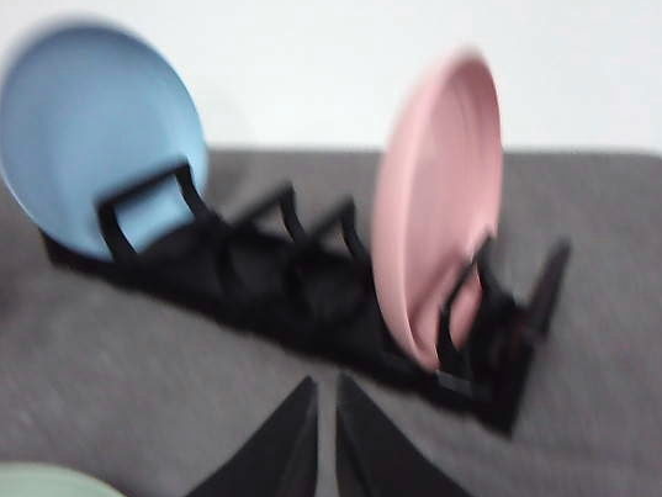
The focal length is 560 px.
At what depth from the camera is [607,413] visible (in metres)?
0.35

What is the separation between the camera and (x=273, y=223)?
0.56 meters

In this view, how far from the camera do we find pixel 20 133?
41.6 centimetres

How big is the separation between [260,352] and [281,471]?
0.32m

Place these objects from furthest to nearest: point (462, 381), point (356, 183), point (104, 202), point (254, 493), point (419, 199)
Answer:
point (356, 183)
point (104, 202)
point (419, 199)
point (462, 381)
point (254, 493)

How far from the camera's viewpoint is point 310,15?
2.197 ft

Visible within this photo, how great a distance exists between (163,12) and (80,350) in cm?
45.1

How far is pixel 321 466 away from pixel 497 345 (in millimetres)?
150

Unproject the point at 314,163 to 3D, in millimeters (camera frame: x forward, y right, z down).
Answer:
(694, -20, -106)

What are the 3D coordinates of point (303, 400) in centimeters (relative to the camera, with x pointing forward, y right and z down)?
(11.0, -0.5, 3.0)

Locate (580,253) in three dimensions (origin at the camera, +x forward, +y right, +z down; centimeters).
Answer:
(51.6, 22.8, 0.5)

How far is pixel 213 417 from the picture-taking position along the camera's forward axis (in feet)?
1.12

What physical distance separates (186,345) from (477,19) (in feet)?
1.66

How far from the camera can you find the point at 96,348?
394 millimetres

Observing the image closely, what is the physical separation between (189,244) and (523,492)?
32.8 centimetres

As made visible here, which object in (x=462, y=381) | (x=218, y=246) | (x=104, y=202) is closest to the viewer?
(x=462, y=381)

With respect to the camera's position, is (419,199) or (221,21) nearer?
(419,199)

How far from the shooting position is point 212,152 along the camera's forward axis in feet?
2.35

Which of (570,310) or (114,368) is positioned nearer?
(114,368)

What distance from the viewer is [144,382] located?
0.37 m

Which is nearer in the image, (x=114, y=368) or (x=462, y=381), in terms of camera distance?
(x=462, y=381)

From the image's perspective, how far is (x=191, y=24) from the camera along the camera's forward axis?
0.68 m

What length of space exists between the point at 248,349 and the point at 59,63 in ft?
0.90
